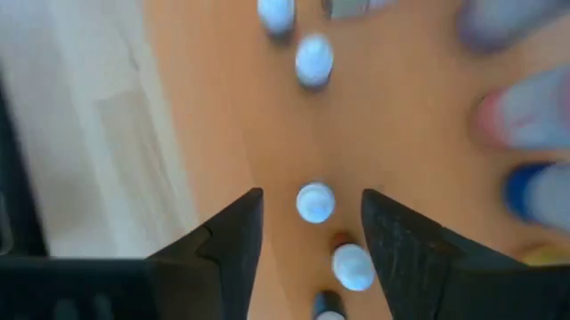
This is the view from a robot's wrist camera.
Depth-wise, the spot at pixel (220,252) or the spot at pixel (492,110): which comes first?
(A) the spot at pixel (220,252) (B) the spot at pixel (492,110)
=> A
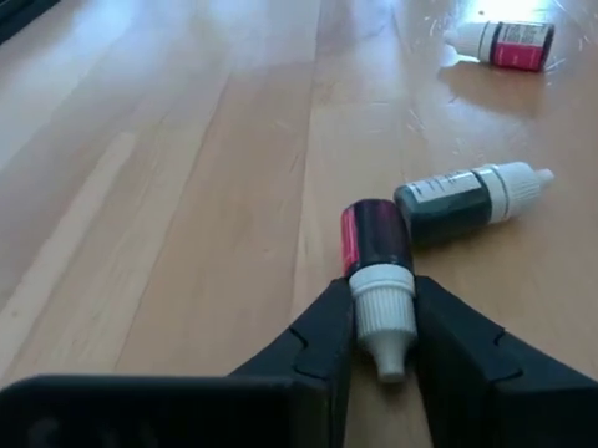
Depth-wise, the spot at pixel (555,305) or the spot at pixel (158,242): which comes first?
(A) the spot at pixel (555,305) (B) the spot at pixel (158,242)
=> A
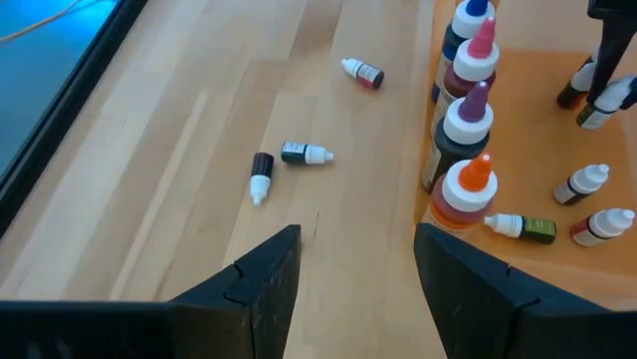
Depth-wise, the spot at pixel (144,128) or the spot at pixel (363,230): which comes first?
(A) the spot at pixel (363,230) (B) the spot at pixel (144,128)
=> A
